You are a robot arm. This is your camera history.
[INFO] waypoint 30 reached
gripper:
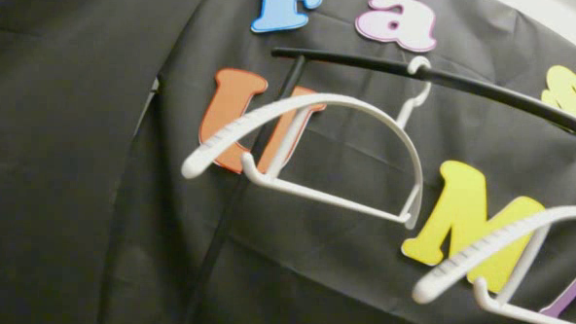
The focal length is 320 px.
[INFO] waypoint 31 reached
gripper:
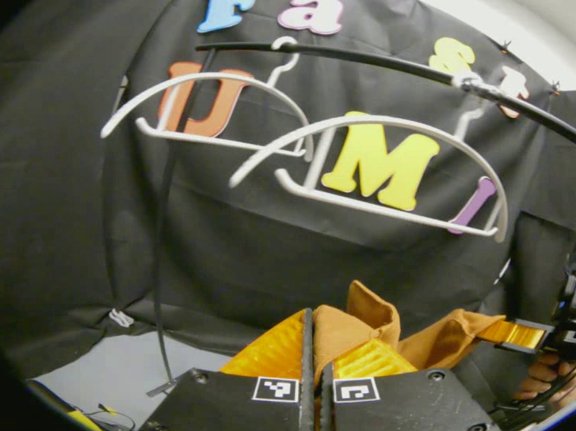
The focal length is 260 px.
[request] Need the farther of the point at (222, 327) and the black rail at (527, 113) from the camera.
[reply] point at (222, 327)
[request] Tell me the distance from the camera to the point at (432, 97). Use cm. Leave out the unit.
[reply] 63.7
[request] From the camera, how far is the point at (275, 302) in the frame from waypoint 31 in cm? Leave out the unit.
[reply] 91.3
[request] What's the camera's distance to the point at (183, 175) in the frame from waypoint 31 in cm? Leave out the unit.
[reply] 74.2
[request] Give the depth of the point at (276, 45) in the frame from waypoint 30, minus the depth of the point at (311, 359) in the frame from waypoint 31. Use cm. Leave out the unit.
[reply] 69.5
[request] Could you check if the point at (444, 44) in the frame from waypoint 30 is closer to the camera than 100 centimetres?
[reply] yes
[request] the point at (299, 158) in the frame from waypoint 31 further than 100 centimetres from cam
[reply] no
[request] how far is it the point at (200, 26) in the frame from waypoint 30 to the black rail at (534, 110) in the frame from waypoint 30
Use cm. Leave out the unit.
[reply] 83.0
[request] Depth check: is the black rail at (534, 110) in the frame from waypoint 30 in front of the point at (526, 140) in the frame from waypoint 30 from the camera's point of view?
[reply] yes
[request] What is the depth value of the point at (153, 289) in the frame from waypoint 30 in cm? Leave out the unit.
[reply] 79.0
